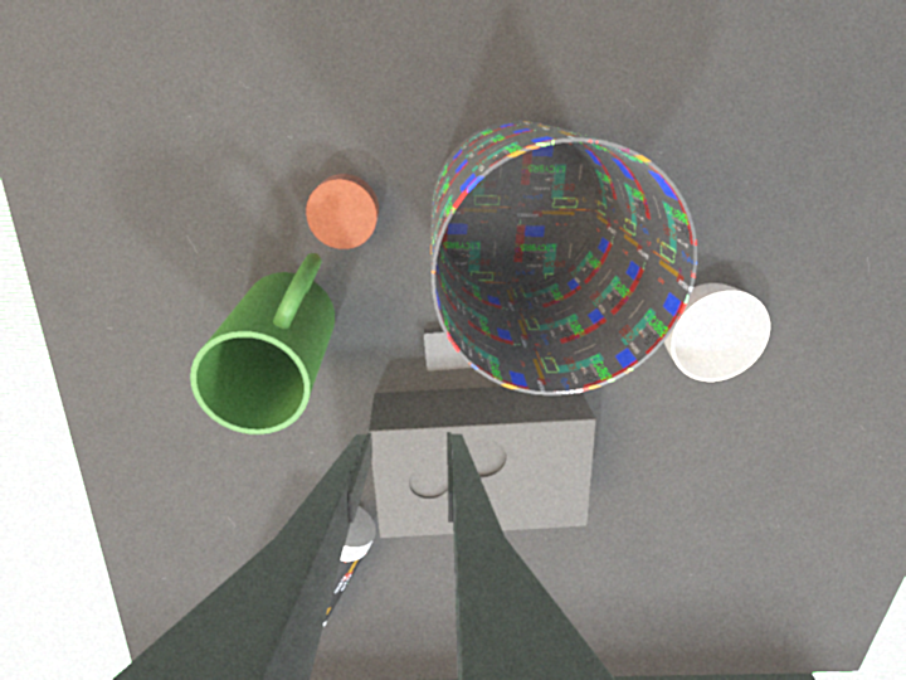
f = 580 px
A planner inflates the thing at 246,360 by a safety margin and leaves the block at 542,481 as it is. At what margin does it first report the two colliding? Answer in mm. 58 mm
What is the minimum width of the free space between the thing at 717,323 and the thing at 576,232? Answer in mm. 87 mm
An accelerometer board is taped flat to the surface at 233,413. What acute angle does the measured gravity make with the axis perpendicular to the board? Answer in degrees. 90°
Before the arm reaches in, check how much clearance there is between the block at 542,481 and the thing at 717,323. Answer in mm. 73 mm
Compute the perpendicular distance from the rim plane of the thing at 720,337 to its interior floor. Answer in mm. 24 mm
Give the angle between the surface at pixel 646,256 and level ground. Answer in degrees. 89°
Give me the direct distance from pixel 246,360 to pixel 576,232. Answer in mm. 253 mm
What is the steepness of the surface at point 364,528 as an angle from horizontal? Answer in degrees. 90°
